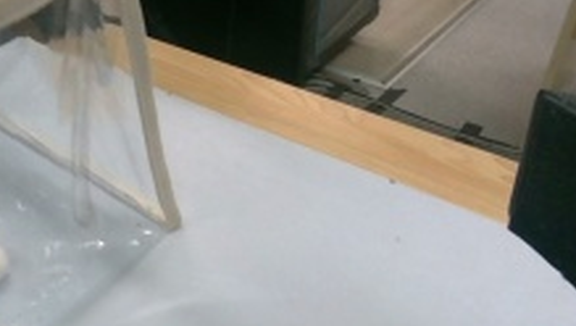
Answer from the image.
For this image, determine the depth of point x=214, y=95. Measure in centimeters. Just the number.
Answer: 52
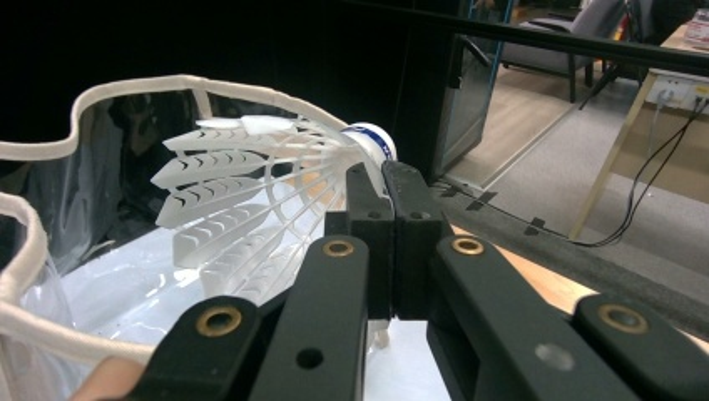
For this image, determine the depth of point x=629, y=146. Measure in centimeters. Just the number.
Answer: 121
